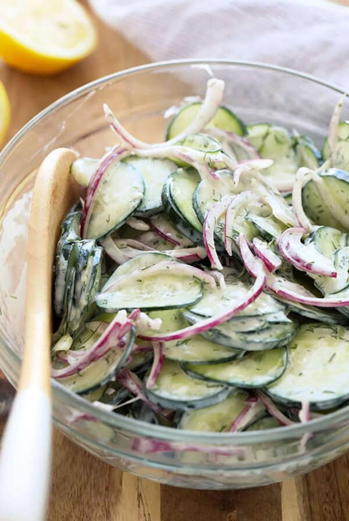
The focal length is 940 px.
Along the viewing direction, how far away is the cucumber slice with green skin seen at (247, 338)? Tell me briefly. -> Around 37.2 cm.
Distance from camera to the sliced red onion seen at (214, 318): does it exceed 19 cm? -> yes
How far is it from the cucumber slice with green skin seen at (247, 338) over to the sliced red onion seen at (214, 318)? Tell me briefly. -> 1.5 cm
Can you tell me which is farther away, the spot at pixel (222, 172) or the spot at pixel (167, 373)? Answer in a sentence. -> It would be the spot at pixel (222, 172).
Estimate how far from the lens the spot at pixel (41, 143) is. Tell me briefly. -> Depth: 48.0 cm.
